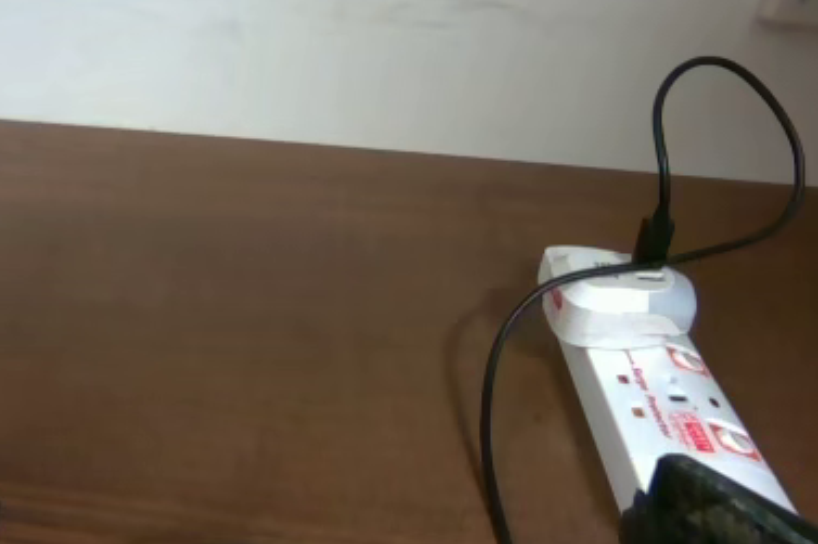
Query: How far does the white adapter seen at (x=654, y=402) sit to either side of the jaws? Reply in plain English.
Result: 15.7 cm to the right, more or less.
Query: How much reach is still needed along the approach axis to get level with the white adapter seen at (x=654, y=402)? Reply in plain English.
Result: 19.1 cm in the pointing direction.
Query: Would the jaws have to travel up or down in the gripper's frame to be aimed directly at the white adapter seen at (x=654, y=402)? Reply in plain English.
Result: You'd move down.
